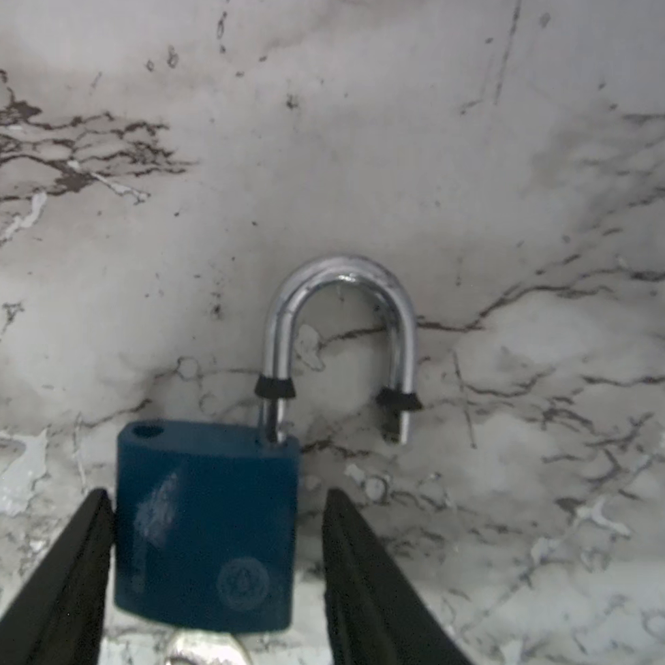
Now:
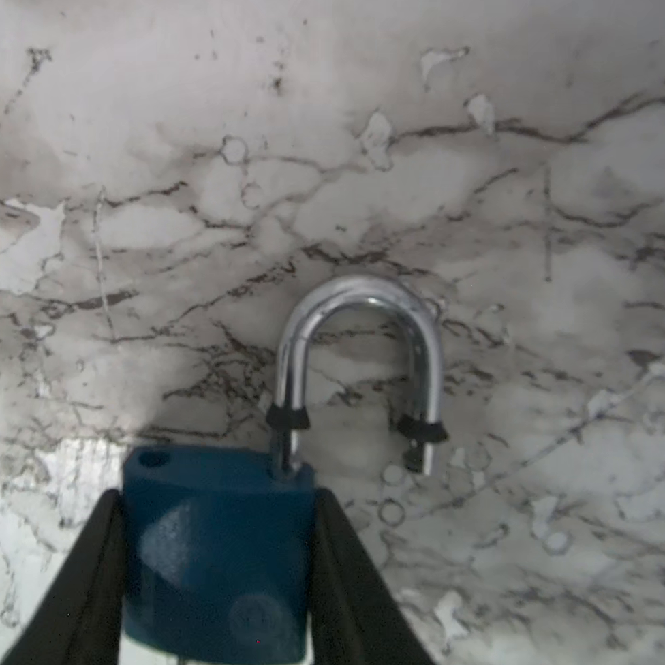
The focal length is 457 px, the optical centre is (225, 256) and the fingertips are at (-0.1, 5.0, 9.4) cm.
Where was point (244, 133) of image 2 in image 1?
[194, 353]
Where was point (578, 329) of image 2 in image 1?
[509, 486]
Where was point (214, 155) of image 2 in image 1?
[172, 374]
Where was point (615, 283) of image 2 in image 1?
[531, 443]
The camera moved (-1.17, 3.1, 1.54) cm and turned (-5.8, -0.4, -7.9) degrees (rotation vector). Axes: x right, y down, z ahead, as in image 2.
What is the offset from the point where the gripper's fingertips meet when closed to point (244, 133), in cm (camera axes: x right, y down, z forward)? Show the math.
Same point in image 1: (194, 353)
Lens distortion: small, but non-square pixels can throw off triangulation
Depth by eye ~ 8.8 cm
Right of the camera ~ 0.4 cm
Down from the camera ~ -2.2 cm
Offset = (right, down, depth) - fingertips = (0.4, -2.2, 8.8) - (-0.1, 5.0, 9.4) = (0.5, -7.2, -0.6) cm
Between the fingers? no
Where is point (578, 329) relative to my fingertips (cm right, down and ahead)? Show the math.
Same point in image 1: (509, 486)
Lens distortion: small
Corrected for the turn = (509, 486) rotated by (5.8, 0.4, 7.9) degrees = (470, 466)
Parallax in y = 466 - 329 = 137 px
Pixels from centre = 466 - 256 = 210 px
Depth = (focal length * move down - pixels from centre * move ahead) / parallax = (457 * 3.1 - 210 * 1.54) / 137 = (1416.7 - 323.4) / 137 = 1093.3 / 137 = 8.0 cm
Right of the camera = (x - centre x) * depth / focal length = (578 - 225) * 8.0 / 457 = 6.2 cm
Down from the camera = (y - centre y) * depth / focal length = (329 - 256) * 8.0 / 457 = 1.3 cm
Offset = (right, down, depth) - fingertips = (6.2, 1.3, 8.0) - (-0.1, 5.0, 9.4) = (6.3, -3.7, -1.4) cm
Between the fingers? no
